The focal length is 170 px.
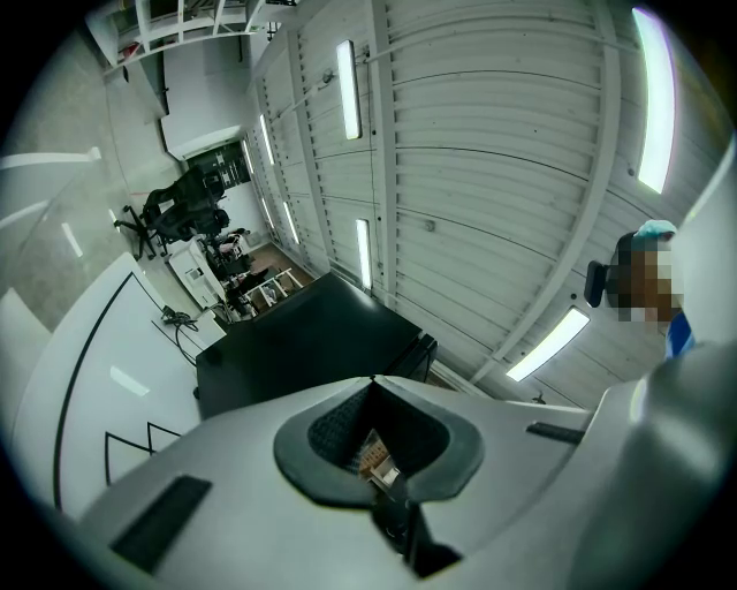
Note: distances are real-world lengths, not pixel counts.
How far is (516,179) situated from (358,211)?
88.75 inches

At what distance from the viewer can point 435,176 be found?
62.34 inches

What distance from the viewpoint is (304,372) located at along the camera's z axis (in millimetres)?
301

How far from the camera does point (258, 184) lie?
4.394 metres

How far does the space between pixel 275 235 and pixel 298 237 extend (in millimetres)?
1039

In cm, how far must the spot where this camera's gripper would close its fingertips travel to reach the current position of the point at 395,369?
20.8

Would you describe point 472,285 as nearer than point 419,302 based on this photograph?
Yes

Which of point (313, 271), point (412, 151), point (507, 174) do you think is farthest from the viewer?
point (313, 271)

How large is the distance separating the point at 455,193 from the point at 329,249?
314.2 cm

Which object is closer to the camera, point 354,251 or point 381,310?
point 381,310

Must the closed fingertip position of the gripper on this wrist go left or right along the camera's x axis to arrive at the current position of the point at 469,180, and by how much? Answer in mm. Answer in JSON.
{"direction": "right", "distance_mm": 944}

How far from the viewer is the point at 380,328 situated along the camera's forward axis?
361 millimetres

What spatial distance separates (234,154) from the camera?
3860mm

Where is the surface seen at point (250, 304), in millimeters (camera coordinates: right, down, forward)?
(-2872, 257, 3770)

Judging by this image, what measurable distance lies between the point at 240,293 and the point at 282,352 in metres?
4.246

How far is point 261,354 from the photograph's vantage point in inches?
13.08

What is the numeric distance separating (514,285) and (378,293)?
248.2 centimetres

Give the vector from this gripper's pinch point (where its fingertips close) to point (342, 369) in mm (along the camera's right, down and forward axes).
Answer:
(-56, 83, 192)

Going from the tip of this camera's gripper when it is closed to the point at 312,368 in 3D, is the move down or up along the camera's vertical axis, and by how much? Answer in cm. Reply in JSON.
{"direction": "down", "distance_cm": 8.6}

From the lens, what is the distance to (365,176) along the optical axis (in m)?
2.249

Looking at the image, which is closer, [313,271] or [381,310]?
[381,310]

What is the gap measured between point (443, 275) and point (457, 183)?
114.1cm

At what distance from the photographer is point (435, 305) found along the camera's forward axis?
8.534ft

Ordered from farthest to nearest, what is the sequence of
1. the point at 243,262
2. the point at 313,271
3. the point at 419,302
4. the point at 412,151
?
the point at 313,271
the point at 243,262
the point at 419,302
the point at 412,151

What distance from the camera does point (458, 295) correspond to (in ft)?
7.138

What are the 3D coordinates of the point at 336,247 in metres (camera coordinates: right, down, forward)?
(-0.748, -1.092, 3.943)

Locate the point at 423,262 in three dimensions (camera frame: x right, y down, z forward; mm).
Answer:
(754, -448, 2362)
